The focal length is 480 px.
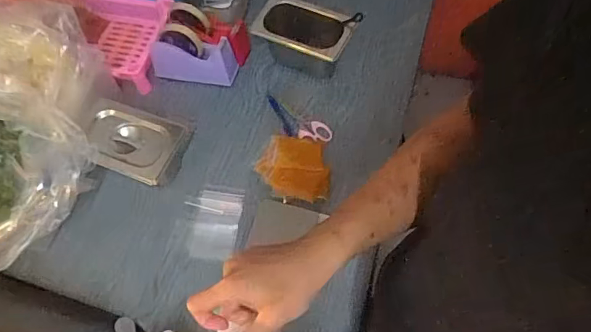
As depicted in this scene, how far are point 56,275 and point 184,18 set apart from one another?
510mm

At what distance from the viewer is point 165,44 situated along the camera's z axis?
0.89 m

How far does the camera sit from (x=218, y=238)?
0.80 m

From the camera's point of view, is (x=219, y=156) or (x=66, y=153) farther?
(x=219, y=156)

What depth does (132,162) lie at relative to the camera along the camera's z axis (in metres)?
0.77

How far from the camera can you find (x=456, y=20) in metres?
1.24

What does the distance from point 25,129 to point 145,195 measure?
0.21m

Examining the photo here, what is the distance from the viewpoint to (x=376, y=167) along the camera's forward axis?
0.85 metres

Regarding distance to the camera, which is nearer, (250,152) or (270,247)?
(270,247)

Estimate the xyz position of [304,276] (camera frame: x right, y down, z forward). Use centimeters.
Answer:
(0.8, 10.3, 44.2)

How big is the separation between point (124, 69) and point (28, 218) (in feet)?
1.16

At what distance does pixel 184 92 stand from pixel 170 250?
320mm

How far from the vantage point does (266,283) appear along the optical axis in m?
0.44

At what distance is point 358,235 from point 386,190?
0.05 meters

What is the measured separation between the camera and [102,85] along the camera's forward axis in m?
0.85

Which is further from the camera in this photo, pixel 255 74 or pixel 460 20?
pixel 460 20

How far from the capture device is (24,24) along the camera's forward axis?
80.7 centimetres

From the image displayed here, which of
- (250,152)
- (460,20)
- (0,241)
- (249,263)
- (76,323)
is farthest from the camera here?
(460,20)

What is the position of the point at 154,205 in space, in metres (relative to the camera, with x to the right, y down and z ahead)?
(-0.242, 0.068, 0.817)

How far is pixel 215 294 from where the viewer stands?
0.43m

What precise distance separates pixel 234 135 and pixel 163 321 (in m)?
0.34

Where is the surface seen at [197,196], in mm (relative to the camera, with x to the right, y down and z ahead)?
(-170, 53, 822)

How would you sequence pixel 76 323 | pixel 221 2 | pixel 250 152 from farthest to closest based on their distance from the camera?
pixel 221 2 > pixel 250 152 > pixel 76 323
